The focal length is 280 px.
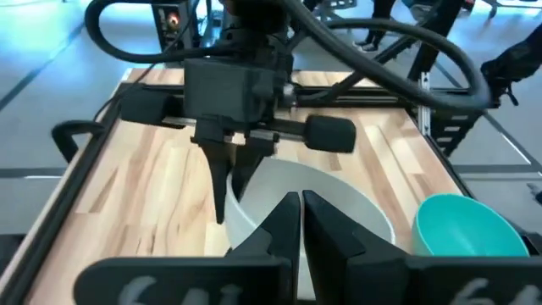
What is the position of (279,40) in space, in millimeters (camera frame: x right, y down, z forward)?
(5, -87, 208)

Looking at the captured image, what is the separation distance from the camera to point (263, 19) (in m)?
0.20

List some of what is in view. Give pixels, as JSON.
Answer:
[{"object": "white bowl", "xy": [340, 199]}]

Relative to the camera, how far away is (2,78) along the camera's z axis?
2089 mm

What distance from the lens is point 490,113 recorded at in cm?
217.4

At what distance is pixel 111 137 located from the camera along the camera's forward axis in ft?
1.91

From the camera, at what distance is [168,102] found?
0.21 meters

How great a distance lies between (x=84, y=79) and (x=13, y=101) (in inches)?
18.36

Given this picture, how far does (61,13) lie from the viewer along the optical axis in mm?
3006

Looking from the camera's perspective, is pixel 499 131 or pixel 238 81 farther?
pixel 499 131

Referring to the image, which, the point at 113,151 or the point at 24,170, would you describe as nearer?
the point at 113,151

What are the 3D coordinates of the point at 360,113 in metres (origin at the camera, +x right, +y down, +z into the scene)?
(0.224, -0.109, 0.710)

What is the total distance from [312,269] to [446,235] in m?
0.47

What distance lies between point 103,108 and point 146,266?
71.1cm

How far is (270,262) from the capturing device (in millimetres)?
35

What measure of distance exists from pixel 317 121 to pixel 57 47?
10.496 feet

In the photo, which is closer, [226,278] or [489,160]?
[226,278]

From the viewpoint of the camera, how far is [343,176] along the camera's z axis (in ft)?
1.81
